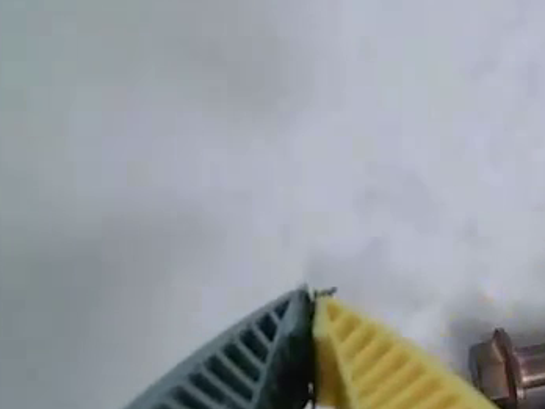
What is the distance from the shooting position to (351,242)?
0.17m

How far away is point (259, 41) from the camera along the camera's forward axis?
16.7cm

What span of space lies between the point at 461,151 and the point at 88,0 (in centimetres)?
9.5

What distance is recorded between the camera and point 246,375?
0.11m

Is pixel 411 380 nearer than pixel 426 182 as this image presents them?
Yes

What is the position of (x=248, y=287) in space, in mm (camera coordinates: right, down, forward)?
(-6, 21, 178)

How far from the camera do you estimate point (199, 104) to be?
0.565 feet

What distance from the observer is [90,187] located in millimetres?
180

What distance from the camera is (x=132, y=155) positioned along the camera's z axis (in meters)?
0.18

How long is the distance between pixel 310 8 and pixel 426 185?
0.164ft

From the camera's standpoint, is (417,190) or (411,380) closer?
(411,380)

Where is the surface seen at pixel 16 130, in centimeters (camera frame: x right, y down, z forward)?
(-6.2, -1.8, 18.1)

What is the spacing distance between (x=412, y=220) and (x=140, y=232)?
67mm

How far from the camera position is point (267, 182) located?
173 mm

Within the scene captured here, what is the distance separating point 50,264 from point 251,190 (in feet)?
0.18

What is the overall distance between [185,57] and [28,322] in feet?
0.26

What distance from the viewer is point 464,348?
17.2 cm

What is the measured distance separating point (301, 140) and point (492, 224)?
0.05 meters

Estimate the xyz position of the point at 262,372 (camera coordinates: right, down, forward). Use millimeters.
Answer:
(-1, 25, 108)

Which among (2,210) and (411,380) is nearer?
(411,380)

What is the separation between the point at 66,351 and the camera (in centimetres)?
18.9
